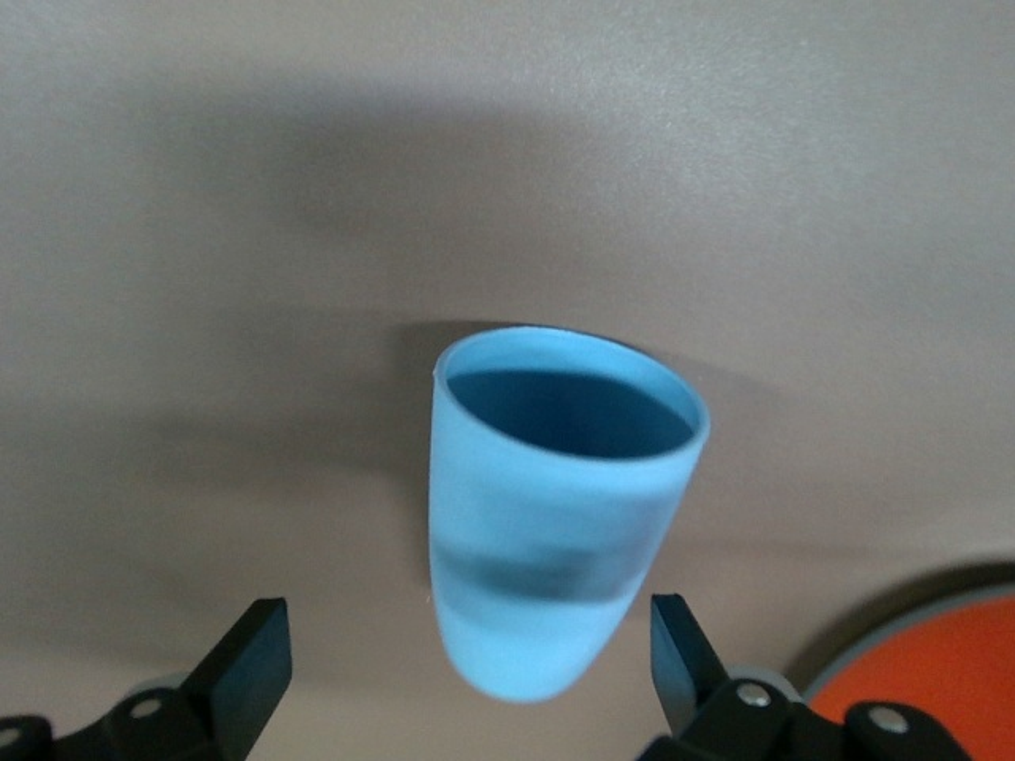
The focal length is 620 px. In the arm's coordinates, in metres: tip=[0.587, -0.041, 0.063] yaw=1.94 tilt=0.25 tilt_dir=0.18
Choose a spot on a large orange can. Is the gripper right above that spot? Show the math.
Large orange can: at (941, 660)
Where the gripper would land: (473, 589)
Gap right in the image ≈ 0.167 m
Gap up in the image ≈ -0.061 m
Image right, in the arm's axes = (cos(yaw), sin(yaw)) = (cos(1.94), sin(1.94)) = (-0.361, 0.933)
Image up, in the arm's axes = (-sin(yaw), cos(yaw)) = (-0.933, -0.361)
Move = gap right × image right + gap up × image up = 0.167 × (-0.361, 0.933) + (-0.061) × (-0.933, -0.361) = (-0.003, 0.178) m
Goal = tip + move = (0.587, -0.041) + (-0.003, 0.178) = (0.584, 0.137) m
Length of the move = √((-0.003)² + 0.178²) = 0.178 m
Lined up (within 0.02 m)? 0.178 ≥ 0.02, so no
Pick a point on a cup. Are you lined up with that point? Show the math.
Cup: at (560, 508)
Where the gripper would land: (473, 589)
Gap right in the image ≈ 0.023 m
Gap up in the image ≈ 0.032 m
Image right, in the arm's axes = (cos(yaw), sin(yaw)) = (cos(1.94), sin(1.94)) = (-0.361, 0.933)
Image up, in the arm's axes = (-sin(yaw), cos(yaw)) = (-0.933, -0.361)
Move = gap right × image right + gap up × image up = 0.023 × (-0.361, 0.933) + 0.032 × (-0.933, -0.361) = (-0.038, 0.010) m
Goal = tip + move = (0.587, -0.041) + (-0.038, 0.010) = (0.549, -0.031) m
Length of the move = √((-0.038)² + 0.010²) = 0.039 m
Lined up (within 0.02 m)? 0.039 ≥ 0.02, so no
